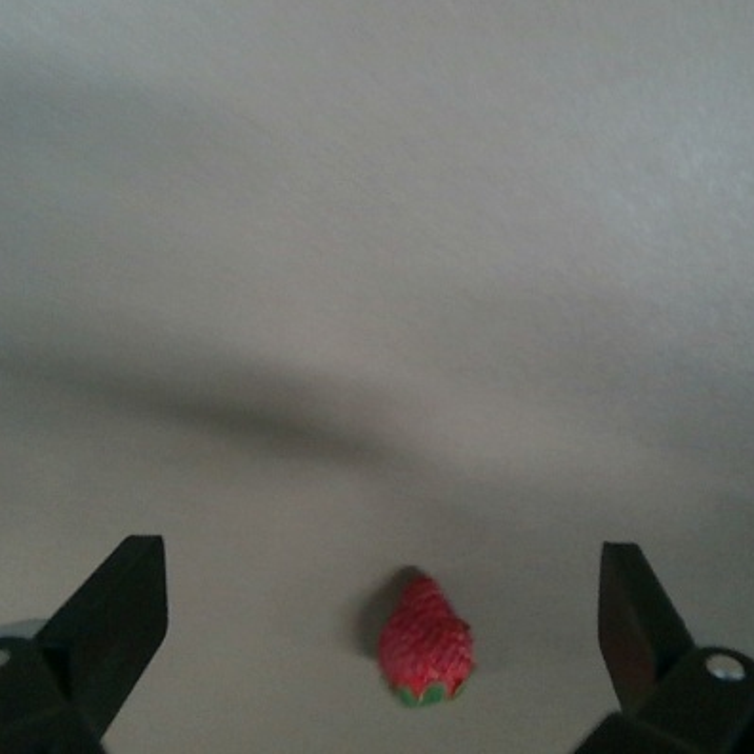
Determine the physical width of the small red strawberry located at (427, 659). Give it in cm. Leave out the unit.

3.0

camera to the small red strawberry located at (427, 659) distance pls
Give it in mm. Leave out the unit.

235

